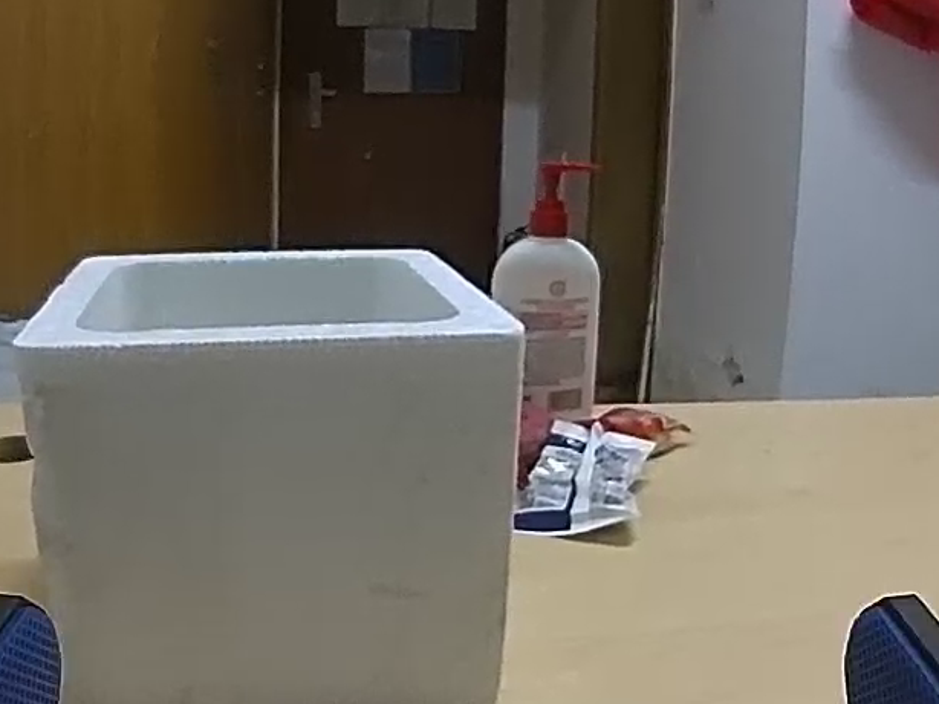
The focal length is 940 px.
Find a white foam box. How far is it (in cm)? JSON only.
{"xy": [277, 447], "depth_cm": 30.8}
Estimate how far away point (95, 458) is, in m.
0.29
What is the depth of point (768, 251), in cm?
194.7
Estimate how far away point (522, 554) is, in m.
0.51
